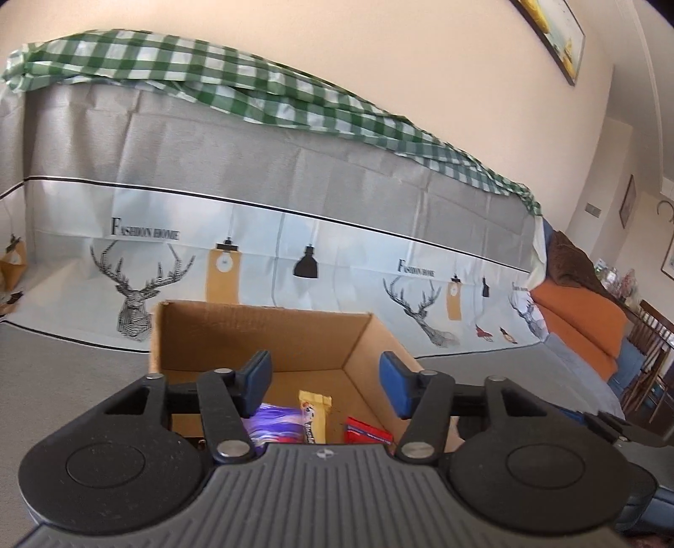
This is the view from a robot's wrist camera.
### Which one is less deep in the scene, the spot at 70,240 or the spot at 294,29?
the spot at 70,240

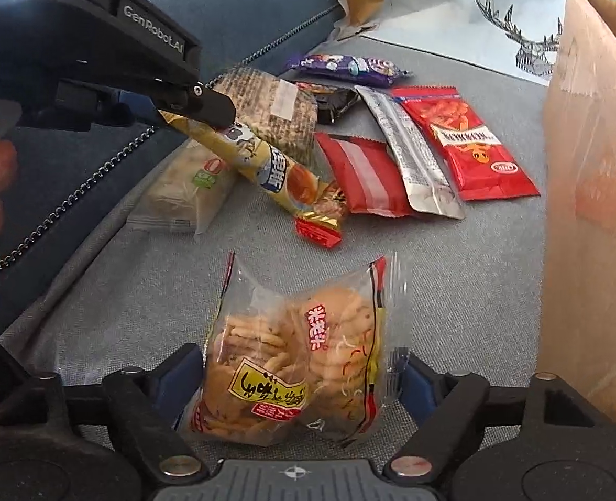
### Which one is less deep in the scene, the spot at 279,38 or the spot at 111,415?
the spot at 111,415

